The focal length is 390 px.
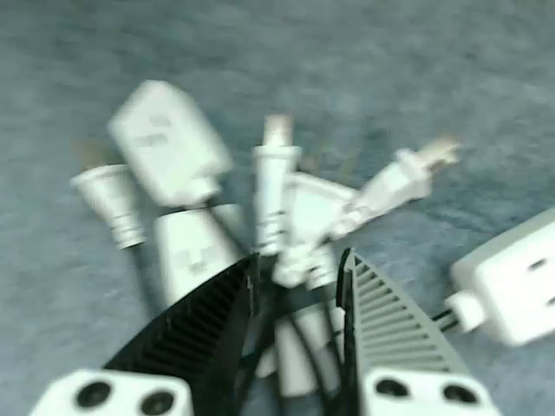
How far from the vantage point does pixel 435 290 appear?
14.4 centimetres

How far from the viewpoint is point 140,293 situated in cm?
17.6

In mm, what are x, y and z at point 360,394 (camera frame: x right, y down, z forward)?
(16, 36, 75)

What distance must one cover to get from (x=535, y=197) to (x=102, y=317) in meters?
0.183

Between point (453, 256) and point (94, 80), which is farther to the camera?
point (94, 80)

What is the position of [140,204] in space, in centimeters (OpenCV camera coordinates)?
(-6.0, -0.1, 17.3)

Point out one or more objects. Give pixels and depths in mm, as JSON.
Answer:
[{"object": "white block", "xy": [517, 278], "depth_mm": 123}]

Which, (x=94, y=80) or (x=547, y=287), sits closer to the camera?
(x=547, y=287)

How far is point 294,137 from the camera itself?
152 millimetres

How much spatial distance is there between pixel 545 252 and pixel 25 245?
214 mm

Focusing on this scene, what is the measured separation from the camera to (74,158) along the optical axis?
0.177 meters

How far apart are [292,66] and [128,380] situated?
0.394 feet

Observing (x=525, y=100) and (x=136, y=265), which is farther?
(x=136, y=265)

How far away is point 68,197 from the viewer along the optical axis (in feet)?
0.589

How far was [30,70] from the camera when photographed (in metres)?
0.179

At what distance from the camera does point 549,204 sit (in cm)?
13.2

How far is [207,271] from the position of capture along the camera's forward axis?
0.509ft

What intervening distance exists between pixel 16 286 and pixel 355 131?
0.177 m
